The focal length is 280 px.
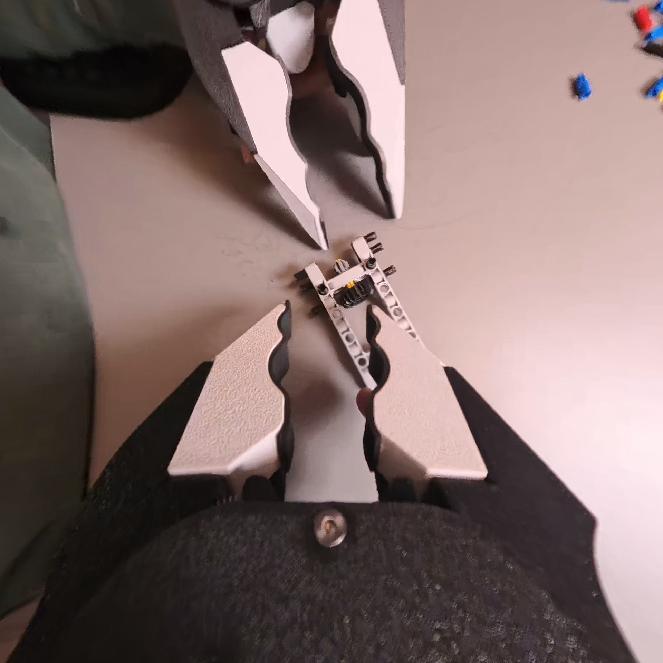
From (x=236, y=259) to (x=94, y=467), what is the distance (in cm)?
17.2

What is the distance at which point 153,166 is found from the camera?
0.22 metres

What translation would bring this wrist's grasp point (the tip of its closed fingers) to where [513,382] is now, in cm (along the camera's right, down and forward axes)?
(10.3, 4.3, 0.5)

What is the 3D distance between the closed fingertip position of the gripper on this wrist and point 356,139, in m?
0.13

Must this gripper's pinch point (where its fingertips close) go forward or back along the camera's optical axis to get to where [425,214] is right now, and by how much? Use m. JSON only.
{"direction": "forward", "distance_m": 0.029}

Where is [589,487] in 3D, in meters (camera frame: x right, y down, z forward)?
(0.134, 0.081, 0.144)

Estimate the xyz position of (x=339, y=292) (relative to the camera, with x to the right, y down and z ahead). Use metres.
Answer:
(0.005, -0.025, 0.176)

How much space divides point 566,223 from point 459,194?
6.5cm

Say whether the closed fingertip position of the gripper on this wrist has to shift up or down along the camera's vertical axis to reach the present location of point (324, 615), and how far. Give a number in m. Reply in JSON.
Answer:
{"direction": "down", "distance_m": 0.055}

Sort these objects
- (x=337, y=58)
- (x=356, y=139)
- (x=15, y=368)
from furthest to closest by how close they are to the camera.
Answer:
1. (x=356, y=139)
2. (x=15, y=368)
3. (x=337, y=58)

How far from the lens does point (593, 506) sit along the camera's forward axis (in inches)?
5.59

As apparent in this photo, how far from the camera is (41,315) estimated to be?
0.571 ft

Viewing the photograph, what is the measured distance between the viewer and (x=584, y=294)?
0.16 m

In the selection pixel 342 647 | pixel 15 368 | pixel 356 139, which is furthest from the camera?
pixel 356 139

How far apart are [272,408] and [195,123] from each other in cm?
25.6

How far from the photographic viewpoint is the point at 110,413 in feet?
0.64

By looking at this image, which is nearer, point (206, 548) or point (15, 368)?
point (206, 548)

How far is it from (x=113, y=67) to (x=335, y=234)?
22.8 cm

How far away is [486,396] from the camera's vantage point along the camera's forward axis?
0.521 ft

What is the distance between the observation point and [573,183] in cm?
17.0

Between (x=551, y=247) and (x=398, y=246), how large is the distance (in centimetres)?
8.9

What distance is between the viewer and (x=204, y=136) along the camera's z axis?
219 mm

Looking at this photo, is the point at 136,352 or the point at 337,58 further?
the point at 136,352

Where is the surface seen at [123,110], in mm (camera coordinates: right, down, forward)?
(-169, -180, 227)

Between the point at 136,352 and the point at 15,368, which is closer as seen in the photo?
the point at 15,368

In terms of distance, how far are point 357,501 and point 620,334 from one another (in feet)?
0.57

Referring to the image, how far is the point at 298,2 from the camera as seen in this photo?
5.18 inches
